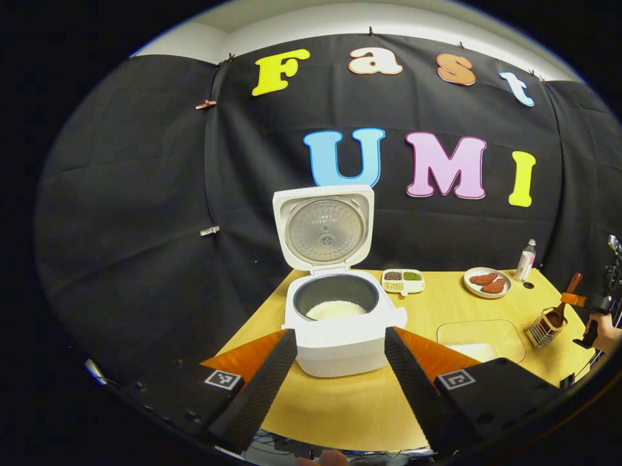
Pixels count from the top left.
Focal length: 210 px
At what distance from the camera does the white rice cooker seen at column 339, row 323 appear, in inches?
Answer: Roughly 12.5 inches
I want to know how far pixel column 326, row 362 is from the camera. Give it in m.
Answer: Roughly 0.297 meters
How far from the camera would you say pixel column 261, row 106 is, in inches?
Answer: Roughly 29.4 inches
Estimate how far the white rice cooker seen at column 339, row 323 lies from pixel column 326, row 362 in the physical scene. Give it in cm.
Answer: Roughly 8.9 centimeters
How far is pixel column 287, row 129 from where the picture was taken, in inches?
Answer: Roughly 30.2 inches
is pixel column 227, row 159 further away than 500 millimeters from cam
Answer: Yes
